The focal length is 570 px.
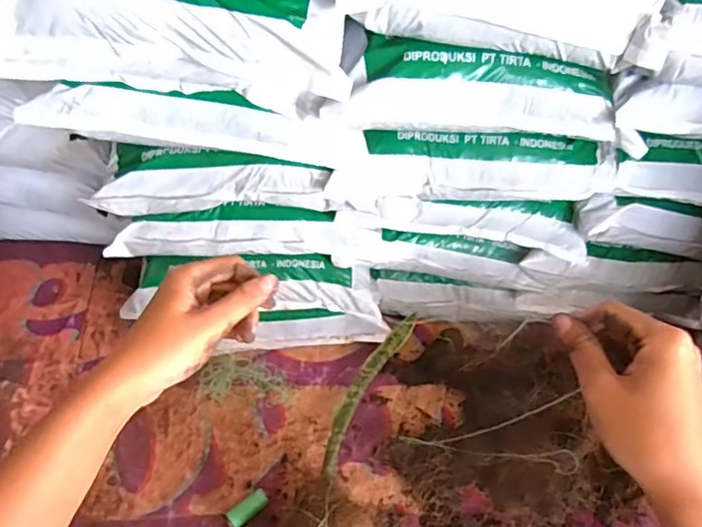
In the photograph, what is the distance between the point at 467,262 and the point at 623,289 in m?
0.22

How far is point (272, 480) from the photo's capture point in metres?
0.74

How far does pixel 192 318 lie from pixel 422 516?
491 mm

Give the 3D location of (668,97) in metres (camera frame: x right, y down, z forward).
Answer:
(0.338, -0.177, 0.608)

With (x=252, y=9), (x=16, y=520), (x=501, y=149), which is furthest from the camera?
(x=501, y=149)

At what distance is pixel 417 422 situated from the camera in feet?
2.62

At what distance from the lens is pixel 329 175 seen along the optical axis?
655 mm

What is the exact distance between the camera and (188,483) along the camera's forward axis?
0.74 meters

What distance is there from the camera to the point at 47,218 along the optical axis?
35.00 inches

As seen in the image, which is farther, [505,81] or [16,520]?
[505,81]

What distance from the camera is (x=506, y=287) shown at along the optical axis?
0.83m

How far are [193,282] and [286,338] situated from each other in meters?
0.47

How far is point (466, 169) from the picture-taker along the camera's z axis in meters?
0.66

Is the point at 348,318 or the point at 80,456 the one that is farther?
the point at 348,318

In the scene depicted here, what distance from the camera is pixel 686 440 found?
285 mm

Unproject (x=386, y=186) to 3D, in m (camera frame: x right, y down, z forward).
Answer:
(0.042, -0.091, 0.672)

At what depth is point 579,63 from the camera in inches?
23.09

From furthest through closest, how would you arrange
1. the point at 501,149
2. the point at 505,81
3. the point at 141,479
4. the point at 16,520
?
the point at 141,479, the point at 501,149, the point at 505,81, the point at 16,520

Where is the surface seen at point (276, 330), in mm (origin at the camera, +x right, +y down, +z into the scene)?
(-108, 98, 827)

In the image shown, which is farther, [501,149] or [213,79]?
[501,149]

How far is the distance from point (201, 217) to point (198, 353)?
38.5 cm

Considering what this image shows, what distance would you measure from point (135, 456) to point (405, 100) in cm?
56.6

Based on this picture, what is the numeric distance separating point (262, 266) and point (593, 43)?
461 millimetres
